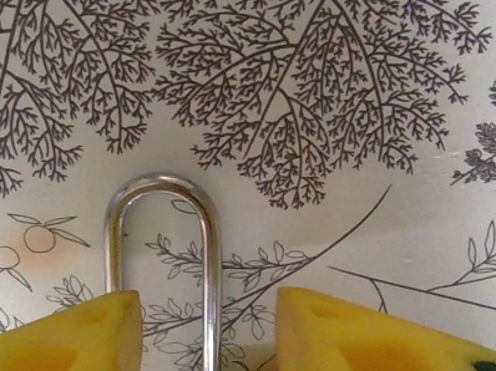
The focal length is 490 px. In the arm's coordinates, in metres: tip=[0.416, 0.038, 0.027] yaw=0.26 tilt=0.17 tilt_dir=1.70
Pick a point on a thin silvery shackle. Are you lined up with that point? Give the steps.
Thin silvery shackle: pixel (208, 304)
Spot straight below the gripper: (206, 273)
Offset right in the image: about 0.001 m
Offset up in the image: about -0.009 m
Image right, in the arm's axes = (cos(yaw), sin(yaw)) = (cos(0.26), sin(0.26)) = (0.966, 0.257)
Image up, in the arm's axes = (-sin(yaw), cos(yaw)) = (-0.257, 0.966)
Move = offset right * image right + offset up * image up = 0.001 * (0.966, 0.257) + (-0.009) * (-0.257, 0.966) = (0.003, -0.008) m
New position = tip + move = (0.416, 0.038) + (0.003, -0.008) = (0.419, 0.030) m
Length of the move = sqrt(0.003^2 + (-0.008)^2) = 0.009 m
Lined up (within 0.02 m)? 0.009 < 0.02, so yes
